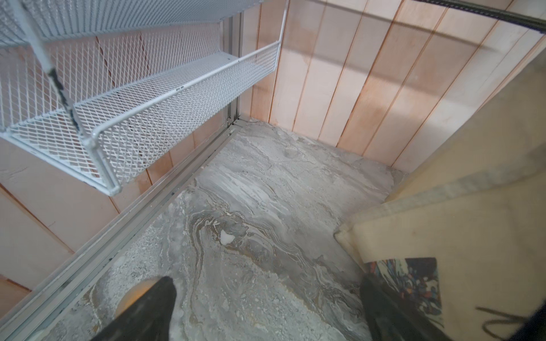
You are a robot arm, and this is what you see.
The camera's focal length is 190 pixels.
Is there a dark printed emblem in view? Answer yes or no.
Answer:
Yes
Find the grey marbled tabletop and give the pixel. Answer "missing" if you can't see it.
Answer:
(251, 207)
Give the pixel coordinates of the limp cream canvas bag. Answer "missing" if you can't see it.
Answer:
(487, 191)
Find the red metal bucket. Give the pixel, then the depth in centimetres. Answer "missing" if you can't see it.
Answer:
missing
